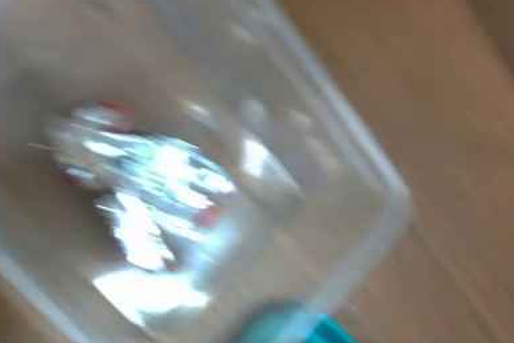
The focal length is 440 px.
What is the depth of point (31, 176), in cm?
29.1
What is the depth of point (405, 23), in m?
0.358
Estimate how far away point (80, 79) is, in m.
0.296
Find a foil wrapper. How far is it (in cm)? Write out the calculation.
Position in the image: (162, 187)
Edge pixels: (92, 104), (201, 248)
Span in the image = sqrt((201 - 92)^2 + (248 - 104)^2) = 181 px
True span ≈ 12.7 cm
Depth = focal length * true span / span in the image = 440 * 12.7 / 181 = 30.9 cm
